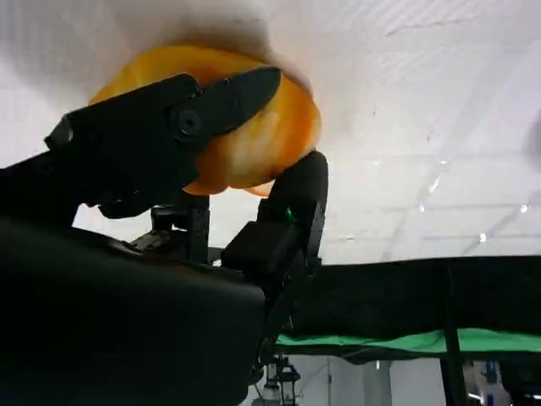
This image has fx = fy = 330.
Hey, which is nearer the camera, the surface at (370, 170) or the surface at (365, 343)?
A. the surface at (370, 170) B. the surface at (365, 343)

A

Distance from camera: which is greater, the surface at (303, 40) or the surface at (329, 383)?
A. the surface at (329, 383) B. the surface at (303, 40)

A

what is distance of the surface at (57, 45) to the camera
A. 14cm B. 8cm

A

